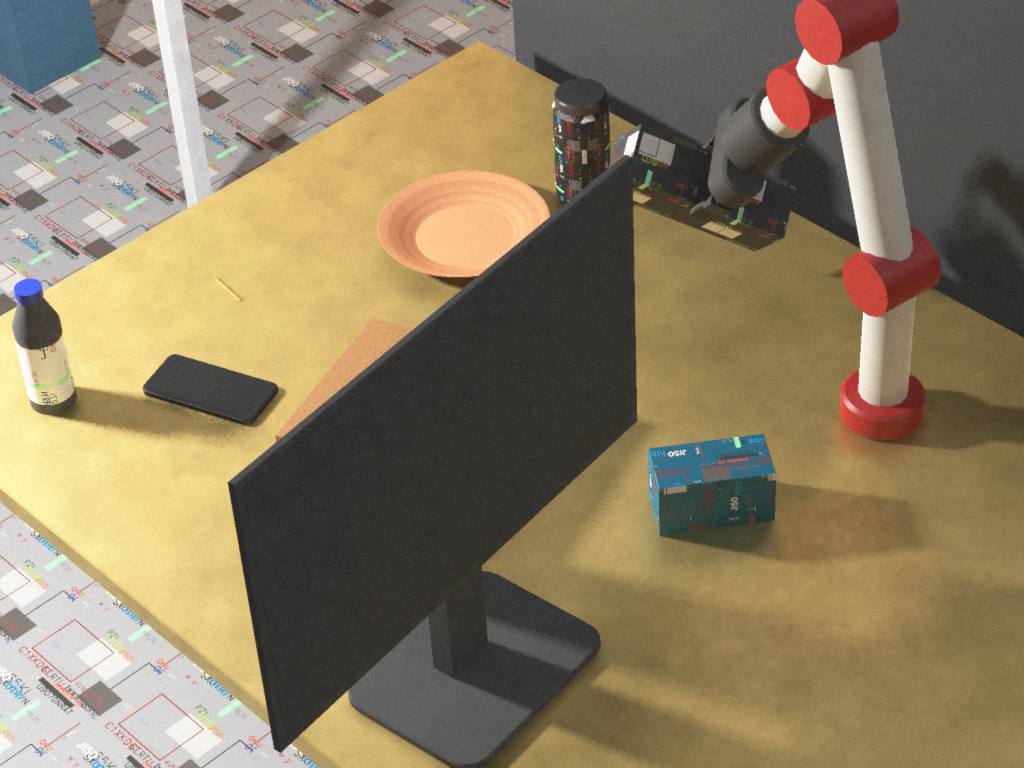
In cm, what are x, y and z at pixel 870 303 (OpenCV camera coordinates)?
(37.0, -8.3, 252.2)

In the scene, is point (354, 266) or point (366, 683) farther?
point (354, 266)

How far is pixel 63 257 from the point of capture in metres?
4.399

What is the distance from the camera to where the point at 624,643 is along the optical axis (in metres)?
2.433

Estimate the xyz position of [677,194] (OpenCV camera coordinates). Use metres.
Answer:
(0.184, -0.211, 2.721)

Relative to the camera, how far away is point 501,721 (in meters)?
2.352

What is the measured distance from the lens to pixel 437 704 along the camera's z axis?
7.783 feet

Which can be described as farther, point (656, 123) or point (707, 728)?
point (656, 123)

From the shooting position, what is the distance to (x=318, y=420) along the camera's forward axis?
79.16 inches

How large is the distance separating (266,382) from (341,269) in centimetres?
22.0

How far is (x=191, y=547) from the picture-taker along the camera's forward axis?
2.563m

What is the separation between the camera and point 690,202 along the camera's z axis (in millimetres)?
2728

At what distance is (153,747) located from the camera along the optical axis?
3.530 meters

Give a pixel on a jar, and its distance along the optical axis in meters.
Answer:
(580, 135), 2.889 meters

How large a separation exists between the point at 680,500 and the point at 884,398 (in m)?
0.269

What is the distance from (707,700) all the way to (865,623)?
0.188 m

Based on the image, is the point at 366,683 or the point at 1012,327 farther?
the point at 1012,327

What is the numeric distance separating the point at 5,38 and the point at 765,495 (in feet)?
8.734

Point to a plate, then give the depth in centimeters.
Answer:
[459,221], 295.2 centimeters
